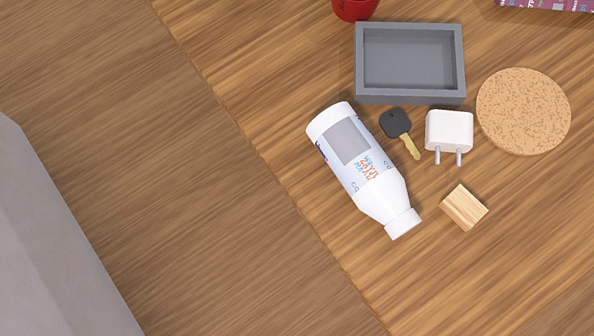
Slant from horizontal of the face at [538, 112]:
0°
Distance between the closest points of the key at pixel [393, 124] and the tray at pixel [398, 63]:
0.4 cm
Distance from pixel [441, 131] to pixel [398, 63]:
8.4 cm
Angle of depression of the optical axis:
73°
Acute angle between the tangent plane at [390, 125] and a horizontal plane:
0°
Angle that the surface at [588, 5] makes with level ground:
35°
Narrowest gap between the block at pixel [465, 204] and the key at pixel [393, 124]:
4.1 cm
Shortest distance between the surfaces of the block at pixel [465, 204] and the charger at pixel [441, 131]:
1.6 cm
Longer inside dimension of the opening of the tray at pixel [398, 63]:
8.7 cm
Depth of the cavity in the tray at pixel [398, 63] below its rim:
1.5 cm
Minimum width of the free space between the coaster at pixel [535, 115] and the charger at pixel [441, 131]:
1.0 cm
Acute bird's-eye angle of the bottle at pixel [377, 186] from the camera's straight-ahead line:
32°
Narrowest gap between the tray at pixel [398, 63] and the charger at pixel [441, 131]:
1.3 cm
